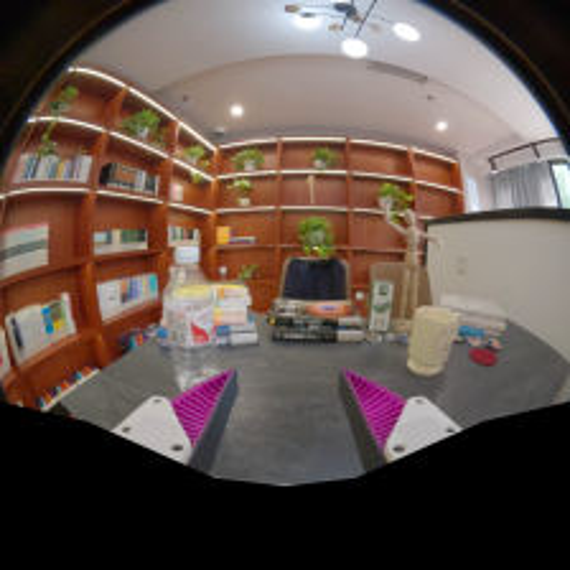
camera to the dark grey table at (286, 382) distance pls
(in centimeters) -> 34.8 cm
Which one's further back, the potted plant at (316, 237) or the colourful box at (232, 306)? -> the potted plant
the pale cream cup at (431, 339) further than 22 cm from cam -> yes
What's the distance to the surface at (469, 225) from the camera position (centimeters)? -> 78.0 cm
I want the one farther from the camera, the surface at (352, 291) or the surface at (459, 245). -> the surface at (352, 291)
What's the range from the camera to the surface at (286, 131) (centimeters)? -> 223.5 cm
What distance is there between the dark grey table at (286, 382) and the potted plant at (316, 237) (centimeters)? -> 211.8 cm
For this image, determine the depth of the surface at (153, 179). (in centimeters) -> 157.2 cm
